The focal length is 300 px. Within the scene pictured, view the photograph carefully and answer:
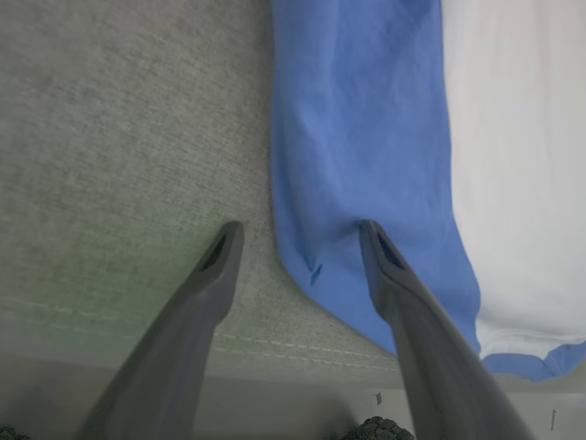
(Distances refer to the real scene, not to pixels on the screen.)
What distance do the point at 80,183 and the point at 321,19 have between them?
0.300 ft

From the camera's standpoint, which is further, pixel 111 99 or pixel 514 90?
pixel 514 90

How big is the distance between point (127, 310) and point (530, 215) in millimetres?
235

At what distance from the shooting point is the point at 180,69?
9.4 cm

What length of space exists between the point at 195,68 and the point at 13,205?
68 mm

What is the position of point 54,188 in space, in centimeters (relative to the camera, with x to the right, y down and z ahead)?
(-7.0, -0.9, 8.5)

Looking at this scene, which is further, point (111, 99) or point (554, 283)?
point (554, 283)

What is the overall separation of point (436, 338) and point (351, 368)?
94mm

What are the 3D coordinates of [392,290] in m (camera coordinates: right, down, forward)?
(0.028, 0.020, 0.086)

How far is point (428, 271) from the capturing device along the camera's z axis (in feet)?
0.486

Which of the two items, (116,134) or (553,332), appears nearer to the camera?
(116,134)

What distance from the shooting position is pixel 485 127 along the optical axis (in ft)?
0.548

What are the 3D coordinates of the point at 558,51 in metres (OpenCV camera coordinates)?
(0.183, -0.116, 0.195)

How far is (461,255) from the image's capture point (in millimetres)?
161

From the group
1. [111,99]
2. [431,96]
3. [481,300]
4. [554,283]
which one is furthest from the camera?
[554,283]

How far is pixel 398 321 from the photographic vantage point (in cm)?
8.0

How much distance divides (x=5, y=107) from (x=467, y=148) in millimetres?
193

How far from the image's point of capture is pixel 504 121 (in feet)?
0.574

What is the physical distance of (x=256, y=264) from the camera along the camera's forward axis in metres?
0.119

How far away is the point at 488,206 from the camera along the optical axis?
17.3cm

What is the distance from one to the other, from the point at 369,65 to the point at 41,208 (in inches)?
4.99

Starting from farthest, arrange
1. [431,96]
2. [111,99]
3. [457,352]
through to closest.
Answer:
[431,96] > [111,99] > [457,352]

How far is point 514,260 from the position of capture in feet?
0.616
